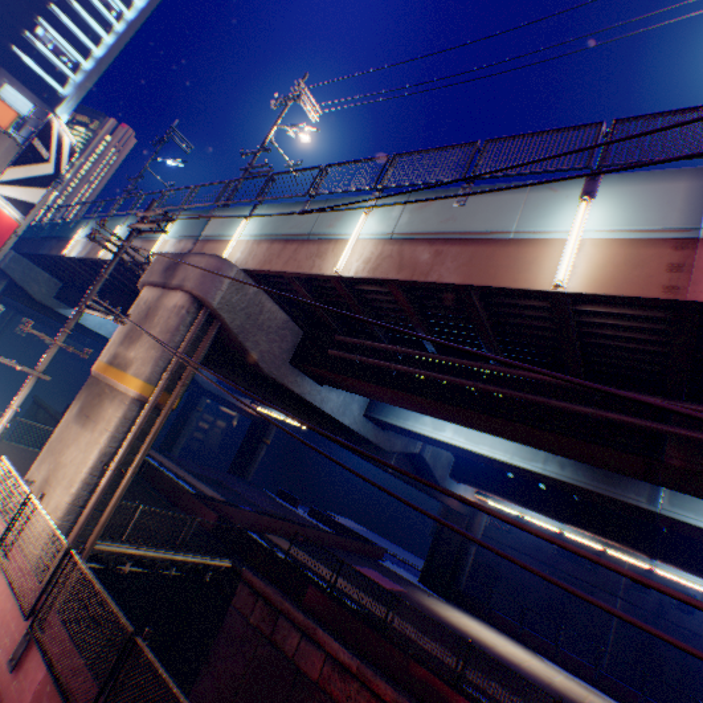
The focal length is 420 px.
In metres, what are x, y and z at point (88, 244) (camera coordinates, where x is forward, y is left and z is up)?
(21.64, 13.96, 5.72)

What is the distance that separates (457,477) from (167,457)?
80.8 ft

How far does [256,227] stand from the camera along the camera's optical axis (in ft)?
44.0

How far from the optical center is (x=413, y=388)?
1190 cm

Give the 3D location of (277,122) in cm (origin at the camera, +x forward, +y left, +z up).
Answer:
(1794, 326, 1005)

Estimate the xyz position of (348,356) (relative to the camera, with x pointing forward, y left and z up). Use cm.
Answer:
(1314, 11, -12)

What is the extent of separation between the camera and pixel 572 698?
22329mm

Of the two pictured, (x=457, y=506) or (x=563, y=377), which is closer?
(x=563, y=377)

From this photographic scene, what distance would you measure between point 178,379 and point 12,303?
71551 mm

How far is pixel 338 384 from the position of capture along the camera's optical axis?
15166 millimetres

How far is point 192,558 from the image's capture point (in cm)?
1645

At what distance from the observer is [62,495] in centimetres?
1083

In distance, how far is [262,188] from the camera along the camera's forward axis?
14.2 m

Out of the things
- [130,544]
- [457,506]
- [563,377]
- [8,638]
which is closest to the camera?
[563,377]

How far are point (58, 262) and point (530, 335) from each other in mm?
28842

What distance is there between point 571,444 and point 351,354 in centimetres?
627

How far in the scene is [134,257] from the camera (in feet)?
40.7

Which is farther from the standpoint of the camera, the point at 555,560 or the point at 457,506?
the point at 555,560

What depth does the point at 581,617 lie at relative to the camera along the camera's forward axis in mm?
37858

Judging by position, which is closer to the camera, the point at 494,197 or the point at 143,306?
the point at 494,197

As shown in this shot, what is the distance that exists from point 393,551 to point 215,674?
1413 inches

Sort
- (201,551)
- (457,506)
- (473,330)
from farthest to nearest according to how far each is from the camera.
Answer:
(457,506) > (201,551) > (473,330)

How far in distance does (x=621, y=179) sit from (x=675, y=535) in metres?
20.4
